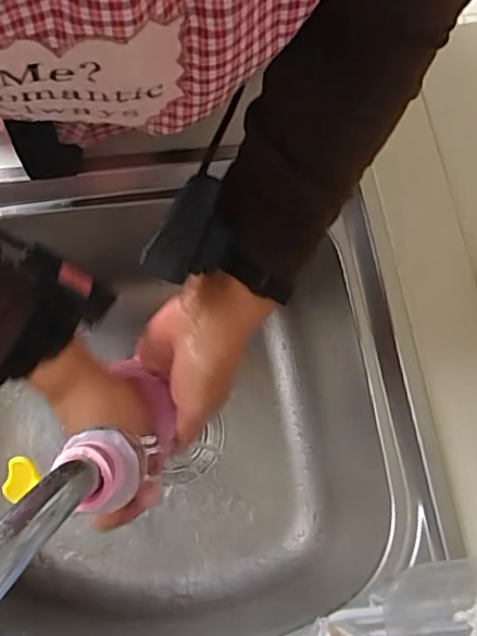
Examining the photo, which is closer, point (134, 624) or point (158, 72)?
point (158, 72)

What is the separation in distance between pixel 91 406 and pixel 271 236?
16.0 centimetres

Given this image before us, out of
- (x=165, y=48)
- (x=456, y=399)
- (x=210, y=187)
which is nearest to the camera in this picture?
(x=165, y=48)

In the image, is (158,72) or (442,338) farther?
(442,338)

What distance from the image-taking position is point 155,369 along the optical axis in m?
0.457

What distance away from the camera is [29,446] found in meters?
0.602

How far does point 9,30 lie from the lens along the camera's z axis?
0.726 ft

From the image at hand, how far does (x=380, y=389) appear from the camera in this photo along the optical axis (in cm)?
48.6

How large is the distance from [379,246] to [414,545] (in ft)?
0.745

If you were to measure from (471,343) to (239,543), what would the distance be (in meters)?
0.293

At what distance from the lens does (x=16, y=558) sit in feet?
0.649

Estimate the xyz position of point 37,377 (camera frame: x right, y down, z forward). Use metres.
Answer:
(-0.132, 0.040, 0.382)

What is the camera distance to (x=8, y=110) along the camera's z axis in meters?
0.289

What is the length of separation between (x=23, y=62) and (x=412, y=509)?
38.9 centimetres

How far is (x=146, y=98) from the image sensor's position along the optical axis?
0.938 ft

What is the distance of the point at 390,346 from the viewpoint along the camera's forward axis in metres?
0.484

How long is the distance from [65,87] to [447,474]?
1.205ft

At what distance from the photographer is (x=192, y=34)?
0.258 metres

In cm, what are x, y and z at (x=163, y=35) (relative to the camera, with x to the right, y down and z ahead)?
(-3.2, -11.2, 24.8)

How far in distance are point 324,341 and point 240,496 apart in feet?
0.601

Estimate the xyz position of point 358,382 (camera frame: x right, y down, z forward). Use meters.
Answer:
(0.092, 0.053, 0.503)

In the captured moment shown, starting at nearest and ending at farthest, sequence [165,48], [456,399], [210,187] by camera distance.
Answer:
[165,48]
[210,187]
[456,399]
